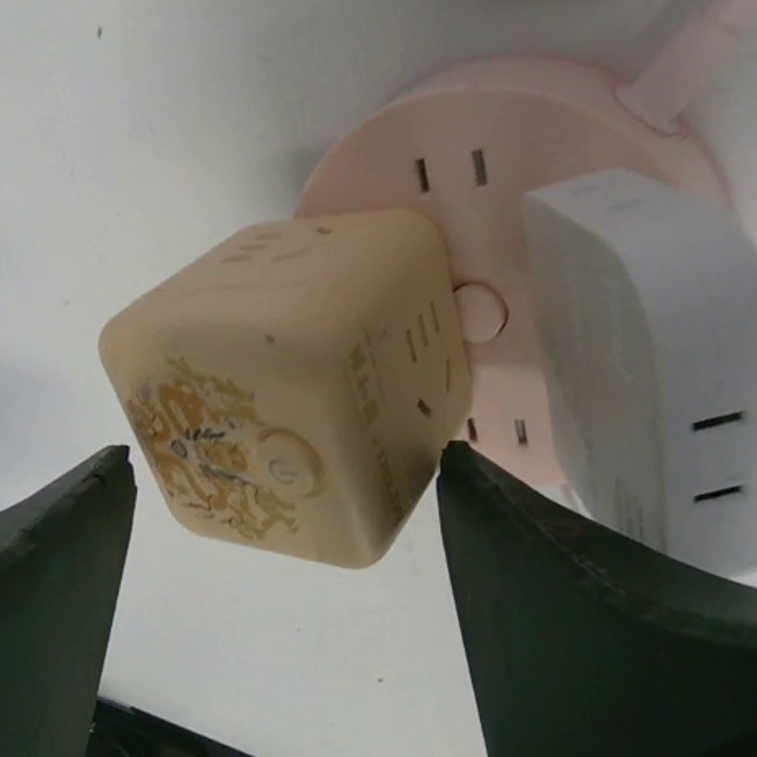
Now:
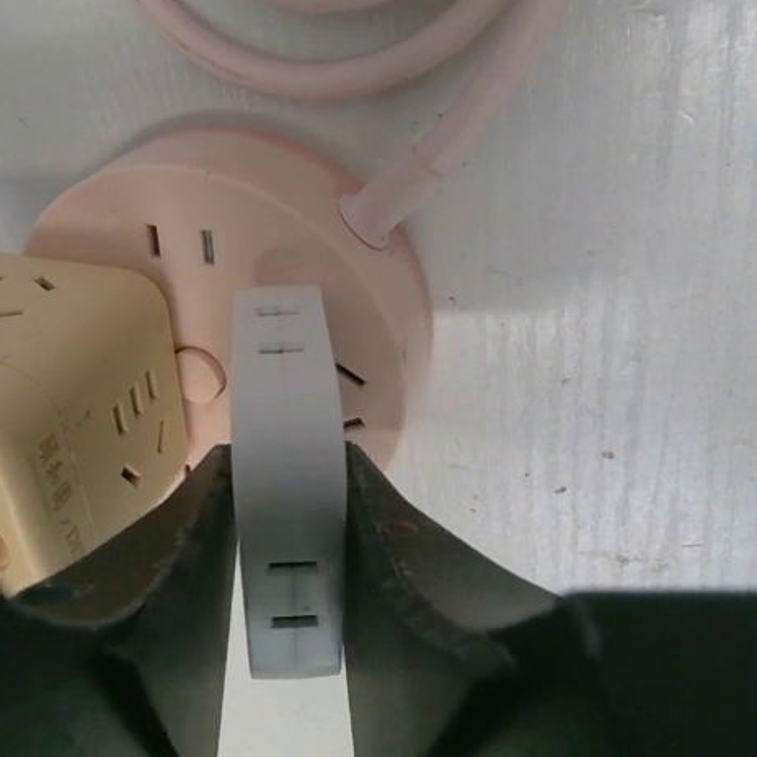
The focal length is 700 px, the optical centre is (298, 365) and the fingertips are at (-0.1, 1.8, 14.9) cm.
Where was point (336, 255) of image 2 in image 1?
[626, 140]
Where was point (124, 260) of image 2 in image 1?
[394, 201]
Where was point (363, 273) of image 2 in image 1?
[658, 156]
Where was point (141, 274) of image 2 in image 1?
[413, 210]
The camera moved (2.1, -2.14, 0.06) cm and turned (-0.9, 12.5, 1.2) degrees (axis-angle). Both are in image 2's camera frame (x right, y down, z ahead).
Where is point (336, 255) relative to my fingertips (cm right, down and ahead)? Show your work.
Same point in image 1: (626, 140)
Lens distortion: small
With the camera's turn undone = (626, 140) rotated by (0.9, -12.5, -1.2) degrees = (451, 140)
Shift in x = 451 − 336 = 115 px
Pixels from centre = 451 − 298 = 153 px
Depth = (focal length × move right − pixels from centre × move ahead) ÷ shift = (700 × 2.1 − 153 × 0.06) ÷ 115 = (1470 − 9.18) ÷ 115 = 1460.82 ÷ 115 = 12.7 cm
Right of the camera = (x − centre x) × depth ÷ focal length = (336 − 298) × 12.7 ÷ 700 = 0.7 cm
Down from the camera = (y − centre y) × depth ÷ focal length = (255 − 365) × 12.7 ÷ 700 = -2.0 cm
From the fingertips = (right, down, depth) − fingertips = (0.7, -2.0, 12.7) − (-0.1, 1.8, 14.9) = (0.8, -3.8, -2.2) cm
Between the fingers? no
